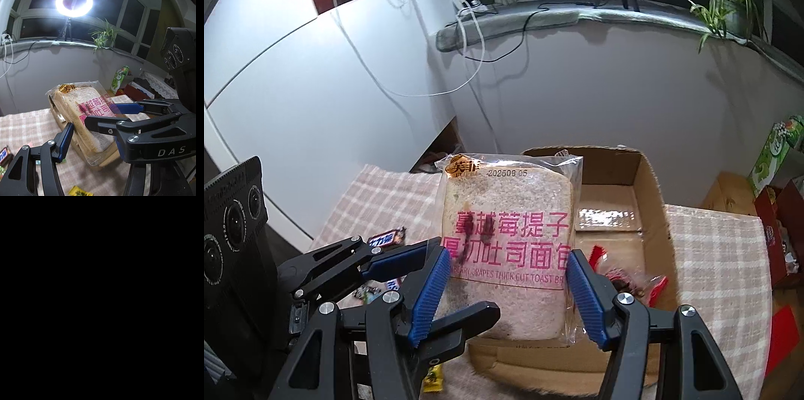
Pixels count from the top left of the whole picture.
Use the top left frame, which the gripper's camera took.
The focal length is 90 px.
[request] What depth does the camera see the surface at x=56, y=57 at?
[reply] The depth is 529mm.
[request] Depth order question: does the surface at x=69, y=132 come after the green carton @ x=119, y=78 going away from the camera?
[reply] No
[request] Need to know how much deeper the surface at x=119, y=24 is than the surface at x=73, y=95.
[reply] 1156mm farther.
[request] Looking at this photo, what's the depth of the surface at x=93, y=176?
[reply] 156mm.
[request] Checking: how far is the surface at x=142, y=116 from my camera right now?
[reply] The surface at x=142, y=116 sits about 393mm away.
[request] From this vantage point, how far off is the surface at x=111, y=68?
[reply] Roughly 850mm from the viewpoint.
